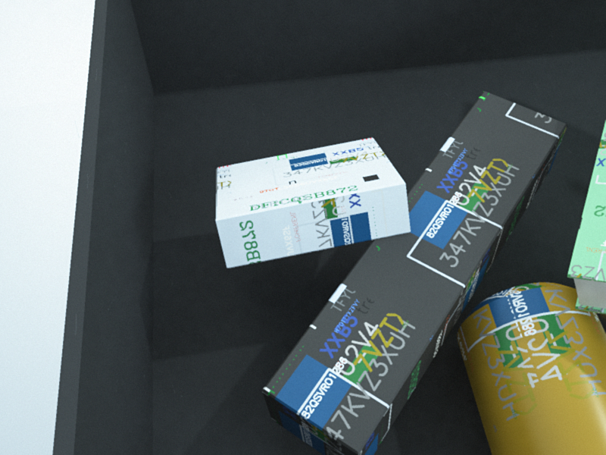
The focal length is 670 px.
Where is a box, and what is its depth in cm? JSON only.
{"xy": [308, 202], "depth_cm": 29.1}
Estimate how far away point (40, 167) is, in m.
0.42
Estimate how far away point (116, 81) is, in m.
0.33
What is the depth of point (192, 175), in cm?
41.4
